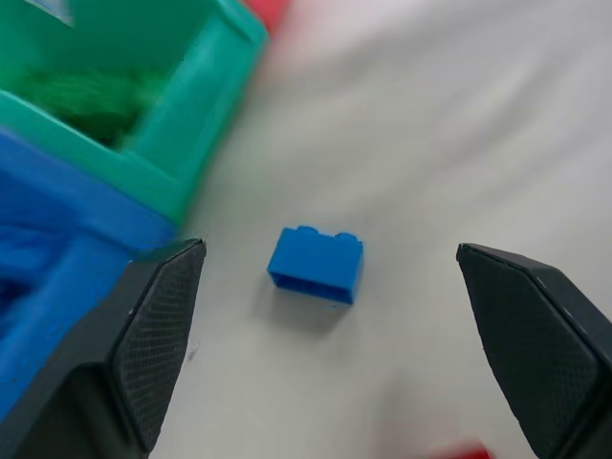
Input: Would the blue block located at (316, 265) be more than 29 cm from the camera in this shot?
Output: no
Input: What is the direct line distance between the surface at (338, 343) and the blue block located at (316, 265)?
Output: roughly 3.0 cm
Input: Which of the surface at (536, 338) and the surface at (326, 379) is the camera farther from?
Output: the surface at (326, 379)
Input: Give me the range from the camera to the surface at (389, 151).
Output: roughly 18.5 cm
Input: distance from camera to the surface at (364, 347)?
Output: roughly 13.6 cm
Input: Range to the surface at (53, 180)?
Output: roughly 13.7 cm
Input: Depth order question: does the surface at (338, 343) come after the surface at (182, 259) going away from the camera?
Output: yes
